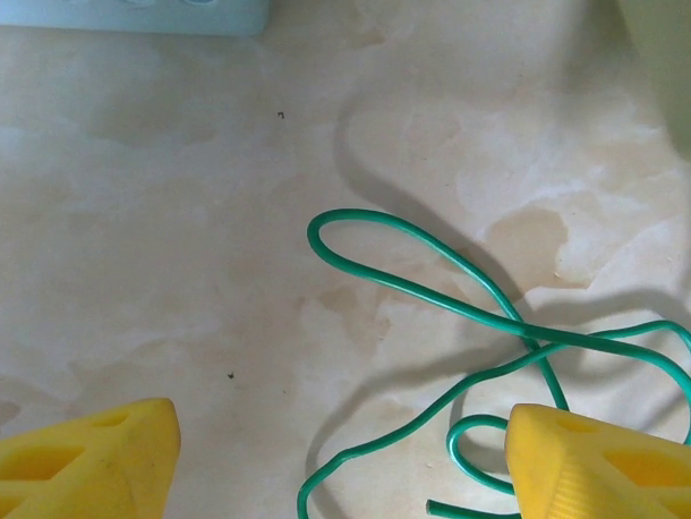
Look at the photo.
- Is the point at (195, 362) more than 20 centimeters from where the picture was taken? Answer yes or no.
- no
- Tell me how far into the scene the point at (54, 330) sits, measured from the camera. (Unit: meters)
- about 0.118 meters
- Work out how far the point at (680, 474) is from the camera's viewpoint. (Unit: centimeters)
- about 6.7 centimeters
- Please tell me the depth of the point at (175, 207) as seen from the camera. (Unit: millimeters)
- about 122 millimeters
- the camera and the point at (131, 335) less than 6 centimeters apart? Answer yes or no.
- no
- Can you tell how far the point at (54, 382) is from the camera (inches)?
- about 4.6 inches
